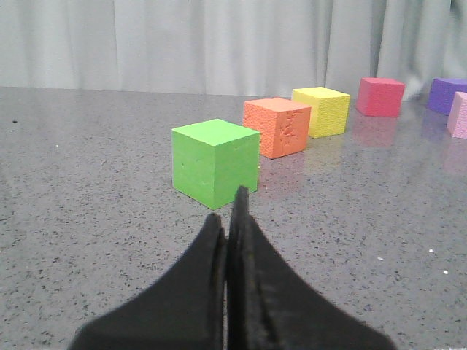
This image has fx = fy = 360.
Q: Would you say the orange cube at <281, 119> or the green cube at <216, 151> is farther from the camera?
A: The orange cube is more distant.
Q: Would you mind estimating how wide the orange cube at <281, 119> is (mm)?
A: Just about 81 mm.
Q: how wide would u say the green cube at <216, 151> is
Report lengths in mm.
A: Approximately 82 mm.
